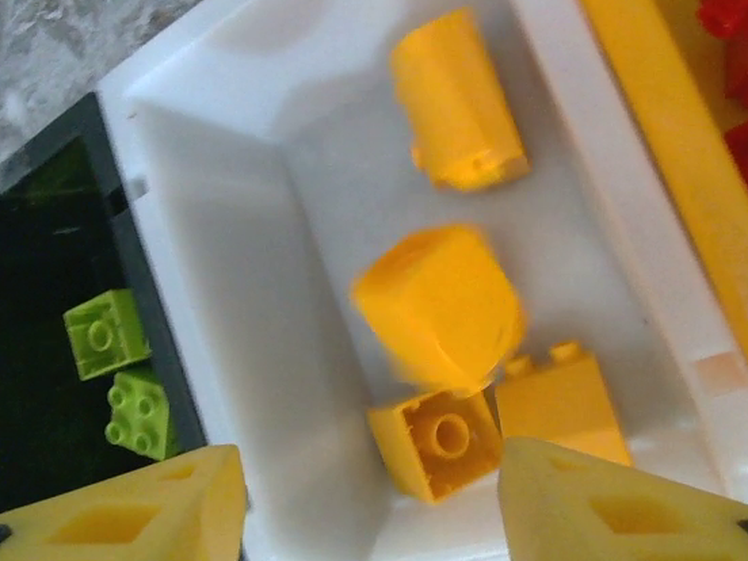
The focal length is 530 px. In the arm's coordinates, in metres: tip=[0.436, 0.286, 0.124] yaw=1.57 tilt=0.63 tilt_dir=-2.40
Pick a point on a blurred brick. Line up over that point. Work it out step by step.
Blurred brick: pixel (437, 305)
Going straight down, the gripper lands at: (469, 393)
Error right in the image ≈ -0.006 m
Error up in the image ≈ 0.026 m
Image right, in the arm's axes = (cos(yaw), sin(yaw)) = (cos(1.57), sin(1.57)) = (0.001, 1.000)
Image up, in the arm's axes = (-sin(yaw), cos(yaw)) = (-1.000, 0.001)
Move = error right × image right + error up × image up = -0.006 × (0.001, 1.000) + 0.026 × (-1.000, 0.001) = (-0.026, -0.006) m
Target = tip + move = (0.436, 0.286) + (-0.026, -0.006) = (0.410, 0.280) m
Length of the move = √((-0.026)² + (-0.006)²) = 0.027 m
Lined up to begin with (within 0.02 m)? 0.027 ≥ 0.02, so no
